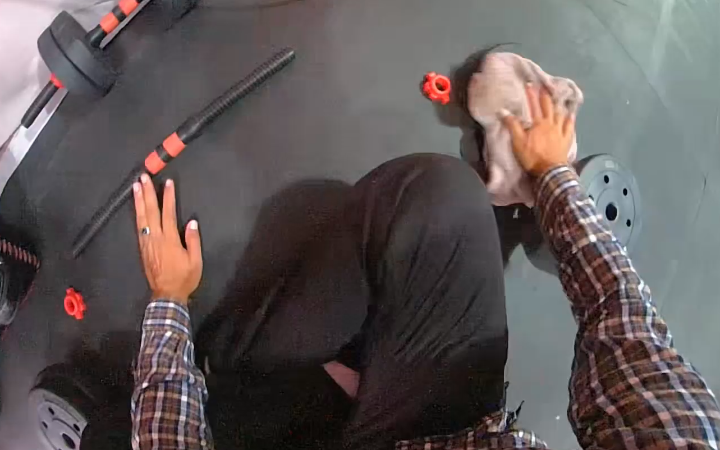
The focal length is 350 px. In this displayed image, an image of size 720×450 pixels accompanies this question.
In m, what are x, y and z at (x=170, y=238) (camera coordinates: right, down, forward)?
(-0.272, 0.028, 0.443)

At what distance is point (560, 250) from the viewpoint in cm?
40.4

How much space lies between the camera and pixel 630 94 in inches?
23.88

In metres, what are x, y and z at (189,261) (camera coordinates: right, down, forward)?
(-0.245, 0.059, 0.453)

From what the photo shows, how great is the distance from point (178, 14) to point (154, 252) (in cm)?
39.8

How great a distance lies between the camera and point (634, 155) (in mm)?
587

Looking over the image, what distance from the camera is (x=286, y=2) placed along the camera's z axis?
0.481 meters

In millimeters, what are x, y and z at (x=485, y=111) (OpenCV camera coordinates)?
(189, -168, 475)

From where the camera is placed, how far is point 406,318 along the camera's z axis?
13.01 inches

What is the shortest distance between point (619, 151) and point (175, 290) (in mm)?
874

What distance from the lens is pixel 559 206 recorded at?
413mm

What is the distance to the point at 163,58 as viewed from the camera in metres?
0.476

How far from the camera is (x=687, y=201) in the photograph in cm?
59.9

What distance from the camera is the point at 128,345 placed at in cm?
48.9
